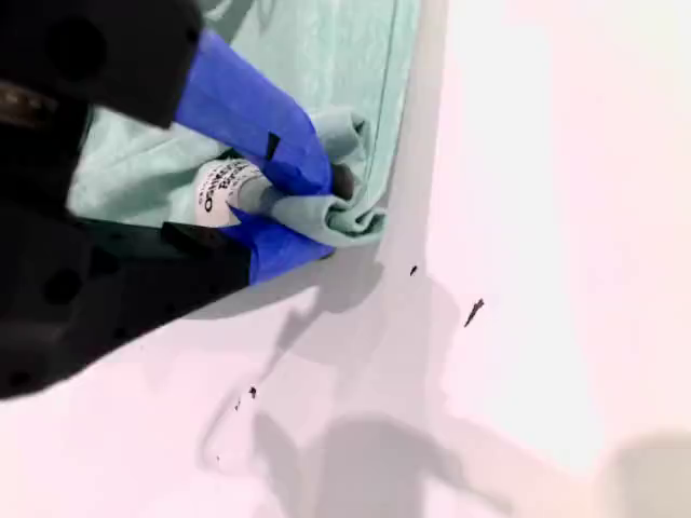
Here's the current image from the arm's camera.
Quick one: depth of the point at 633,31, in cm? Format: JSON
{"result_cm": 9.3}
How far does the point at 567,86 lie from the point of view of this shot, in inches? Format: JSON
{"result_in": 3.8}
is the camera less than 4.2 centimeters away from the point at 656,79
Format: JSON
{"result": false}
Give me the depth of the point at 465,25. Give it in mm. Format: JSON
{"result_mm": 110}
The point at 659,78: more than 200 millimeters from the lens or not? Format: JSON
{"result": false}
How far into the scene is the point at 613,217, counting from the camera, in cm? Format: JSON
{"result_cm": 9.0}
